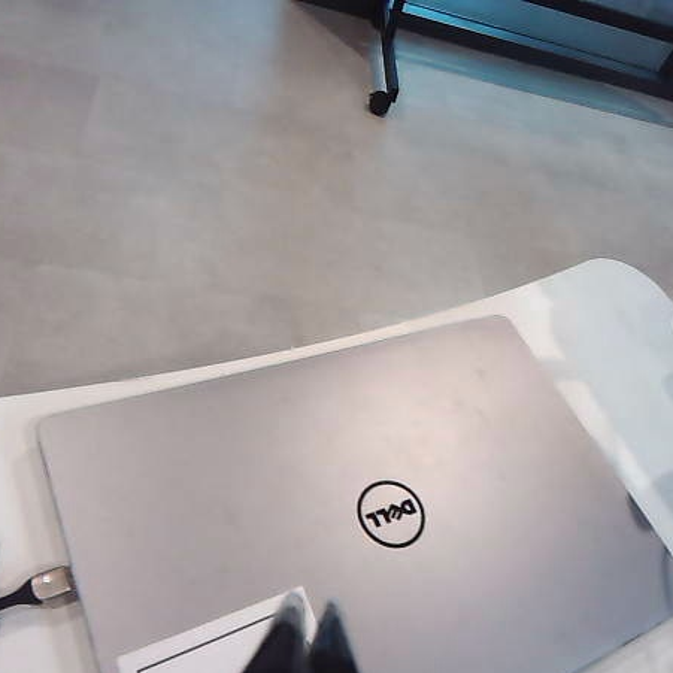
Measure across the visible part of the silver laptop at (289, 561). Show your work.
True size ≈ 32.1 cm
Edge pixels: (84, 608), (621, 486)
Size in pixels = √((621 - 84)² + (608 - 486)²) = 551 px
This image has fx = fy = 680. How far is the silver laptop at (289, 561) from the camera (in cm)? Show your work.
Distance = focal length × true size / size in pixels = 680 × 32.1 / 551 = 39.6 cm
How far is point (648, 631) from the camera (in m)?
0.41
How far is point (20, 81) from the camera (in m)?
1.54
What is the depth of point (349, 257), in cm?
150.9
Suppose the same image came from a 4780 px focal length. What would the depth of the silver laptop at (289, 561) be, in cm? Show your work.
Distance = focal length × true size / size in pixels = 4780 × 32.1 / 551 = 278.5 cm
